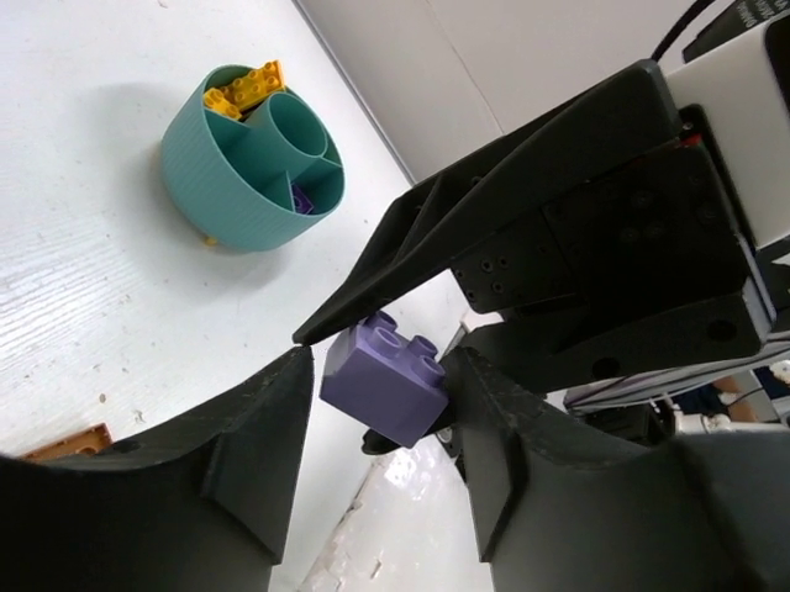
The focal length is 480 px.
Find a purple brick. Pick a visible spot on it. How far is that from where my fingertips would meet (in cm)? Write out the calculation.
Where the fingertips would meet: at (379, 355), depth ≈ 14.9 cm
Purple brick: at (383, 376), depth ≈ 13.5 cm
Ahead = object depth − fingertip depth = 13.5 − 14.9 = -1.4 cm
Right of the fingertips ≈ 0.2 cm
Down from the fingertips ≈ 0.4 cm
Straight-line distance = √(ahead² + right² + down²) = √((-1.4)² + 0.2² + 0.4²) = 1.5 cm
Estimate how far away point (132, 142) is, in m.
0.42
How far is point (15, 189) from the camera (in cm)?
33.0
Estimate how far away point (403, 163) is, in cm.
82.4
